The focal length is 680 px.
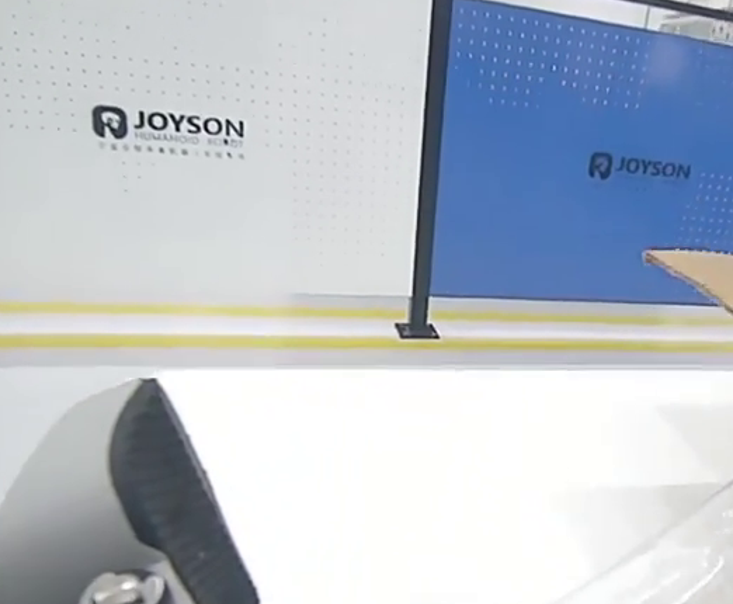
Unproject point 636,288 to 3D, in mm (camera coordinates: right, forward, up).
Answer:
(1022, 2463, 61)

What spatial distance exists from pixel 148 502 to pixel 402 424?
388 mm

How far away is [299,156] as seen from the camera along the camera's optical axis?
2.191 meters

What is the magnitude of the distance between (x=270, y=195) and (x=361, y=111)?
380 millimetres

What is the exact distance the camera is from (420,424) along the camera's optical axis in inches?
18.63

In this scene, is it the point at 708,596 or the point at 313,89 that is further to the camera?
the point at 313,89

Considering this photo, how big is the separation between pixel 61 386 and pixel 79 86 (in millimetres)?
825

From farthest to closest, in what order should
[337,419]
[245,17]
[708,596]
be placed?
[245,17], [337,419], [708,596]

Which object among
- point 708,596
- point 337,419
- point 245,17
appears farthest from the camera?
point 245,17

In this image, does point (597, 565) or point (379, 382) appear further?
point (379, 382)

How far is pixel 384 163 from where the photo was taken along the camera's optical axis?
2220mm

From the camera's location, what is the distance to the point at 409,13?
2093 mm

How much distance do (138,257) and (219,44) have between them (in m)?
0.674

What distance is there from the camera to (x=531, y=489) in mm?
398

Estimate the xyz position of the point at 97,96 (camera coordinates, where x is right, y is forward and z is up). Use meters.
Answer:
(-0.730, 2.078, 0.557)

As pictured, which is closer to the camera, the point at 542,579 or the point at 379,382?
the point at 542,579

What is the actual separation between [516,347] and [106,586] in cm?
231.0

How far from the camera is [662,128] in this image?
2.278 metres

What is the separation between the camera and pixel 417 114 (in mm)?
2185

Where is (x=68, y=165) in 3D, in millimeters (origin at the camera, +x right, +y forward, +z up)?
(-836, 2130, 379)

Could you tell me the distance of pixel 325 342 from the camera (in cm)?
225.3

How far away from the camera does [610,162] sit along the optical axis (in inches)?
90.35

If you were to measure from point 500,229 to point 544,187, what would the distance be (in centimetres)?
20.3
